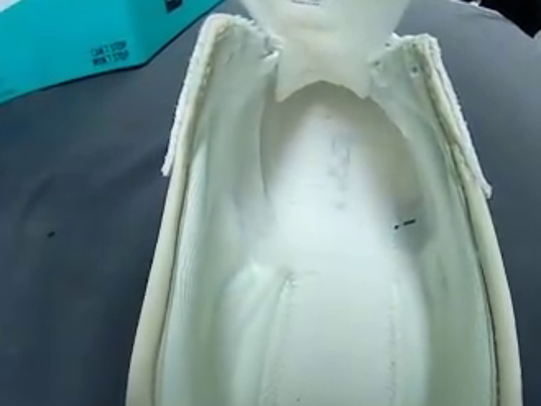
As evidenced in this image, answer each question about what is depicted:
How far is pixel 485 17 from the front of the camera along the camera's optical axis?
615mm

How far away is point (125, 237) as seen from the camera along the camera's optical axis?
18.6 centimetres

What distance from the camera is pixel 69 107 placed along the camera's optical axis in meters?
0.32

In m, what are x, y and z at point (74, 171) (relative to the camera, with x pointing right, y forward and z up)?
(-0.150, 0.238, 0.031)

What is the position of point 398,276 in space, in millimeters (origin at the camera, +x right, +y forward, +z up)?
(53, 135, -30)

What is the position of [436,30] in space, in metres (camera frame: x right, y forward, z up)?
(0.242, 0.456, 0.287)

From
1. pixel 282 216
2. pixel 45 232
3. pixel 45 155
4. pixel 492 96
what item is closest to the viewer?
pixel 282 216

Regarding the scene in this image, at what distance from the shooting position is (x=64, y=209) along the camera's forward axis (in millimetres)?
210

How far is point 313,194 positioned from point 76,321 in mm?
136

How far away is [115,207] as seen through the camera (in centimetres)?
20.4

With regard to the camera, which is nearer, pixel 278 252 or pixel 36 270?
pixel 278 252

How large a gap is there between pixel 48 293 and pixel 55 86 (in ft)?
1.14

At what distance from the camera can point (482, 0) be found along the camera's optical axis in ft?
4.73

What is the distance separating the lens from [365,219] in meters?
0.16

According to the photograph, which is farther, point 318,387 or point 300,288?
point 300,288

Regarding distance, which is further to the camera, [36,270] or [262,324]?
[36,270]

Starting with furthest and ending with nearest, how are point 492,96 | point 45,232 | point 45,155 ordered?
point 492,96 > point 45,155 > point 45,232

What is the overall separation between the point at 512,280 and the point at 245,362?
14.5 cm

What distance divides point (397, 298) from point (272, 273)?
5.2 cm

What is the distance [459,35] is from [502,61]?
0.10 m

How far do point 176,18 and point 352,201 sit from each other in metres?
0.41

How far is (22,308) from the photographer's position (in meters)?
0.16

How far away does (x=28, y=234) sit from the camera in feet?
0.65
